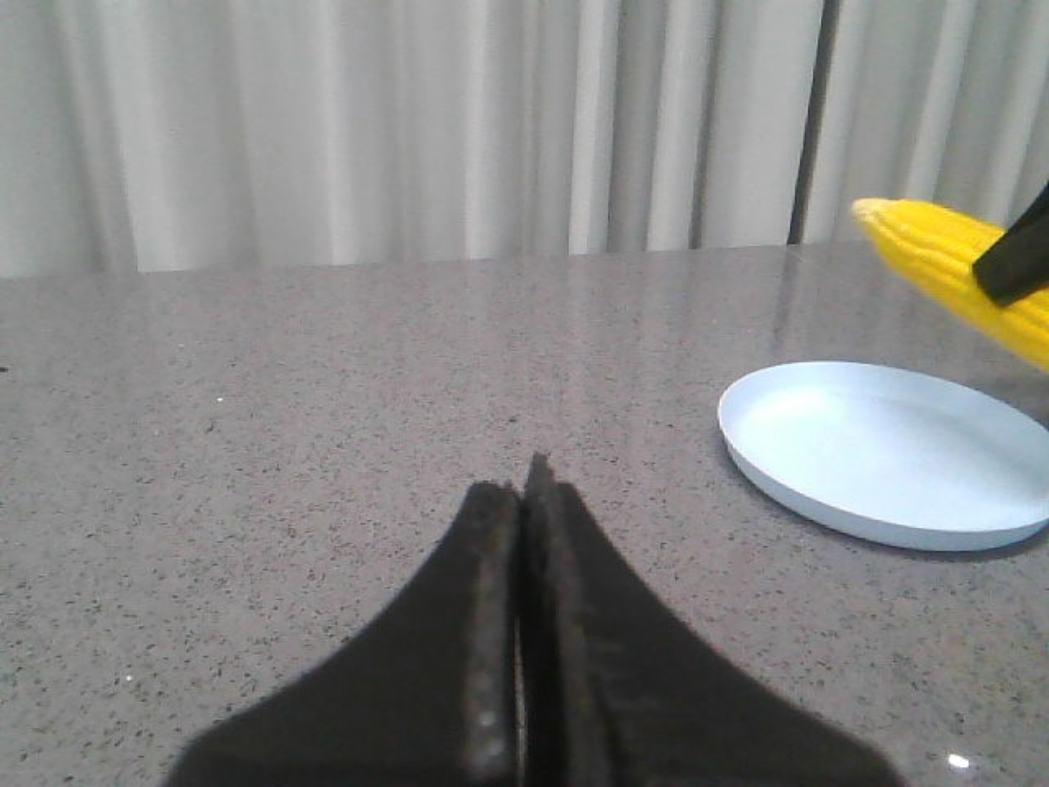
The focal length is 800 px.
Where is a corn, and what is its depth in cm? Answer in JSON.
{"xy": [926, 241], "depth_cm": 39.9}
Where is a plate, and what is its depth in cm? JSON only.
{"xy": [897, 458], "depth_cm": 46.2}
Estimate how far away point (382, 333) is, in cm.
62.7
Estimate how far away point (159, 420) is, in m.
0.50
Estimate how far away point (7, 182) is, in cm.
70.8
